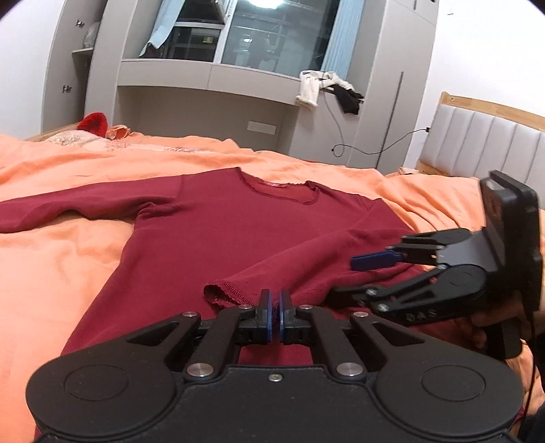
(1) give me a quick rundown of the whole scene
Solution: A maroon long-sleeved top is spread out on a bed with orange bedding, with one sleeve folded across its body. Black gripper hardware fills the bottom of the frame, and a hand is on another black device at the right. Behind the bed there are grey built-in units, a window with light blue curtains and a padded headboard off to the right.
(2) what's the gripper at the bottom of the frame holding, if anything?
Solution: Nothing clearly gripped
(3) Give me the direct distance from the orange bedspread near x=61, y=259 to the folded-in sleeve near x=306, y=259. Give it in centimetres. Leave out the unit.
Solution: 24.1
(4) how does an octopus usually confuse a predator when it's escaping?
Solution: It squirts out a cloud of dark ink.
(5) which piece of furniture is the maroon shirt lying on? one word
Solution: Bed
